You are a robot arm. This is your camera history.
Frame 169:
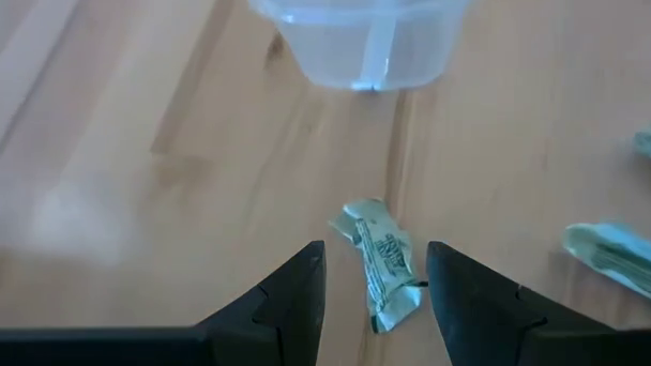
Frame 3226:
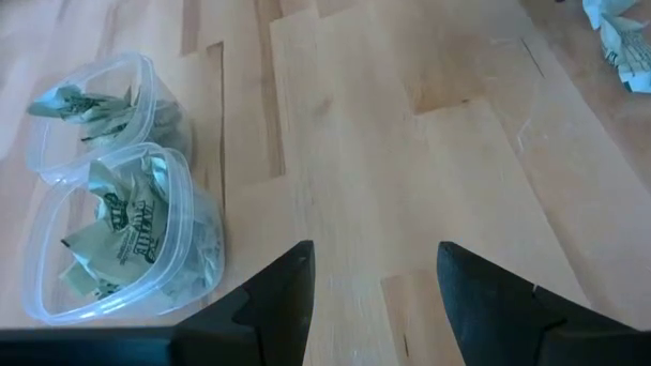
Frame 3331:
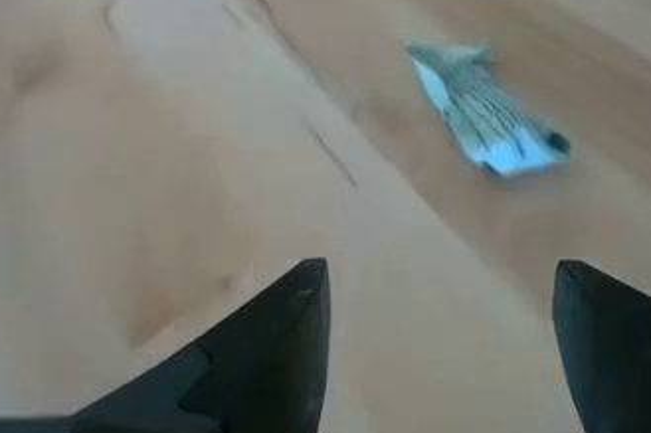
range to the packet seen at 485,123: 6.7 in
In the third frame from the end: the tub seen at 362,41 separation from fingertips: 3.0 in
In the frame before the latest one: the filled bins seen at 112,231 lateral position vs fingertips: 4.9 in to the left
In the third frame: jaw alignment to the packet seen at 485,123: 0.6 in to the right, then 0.4 in up
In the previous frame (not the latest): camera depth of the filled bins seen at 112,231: 6.6 in
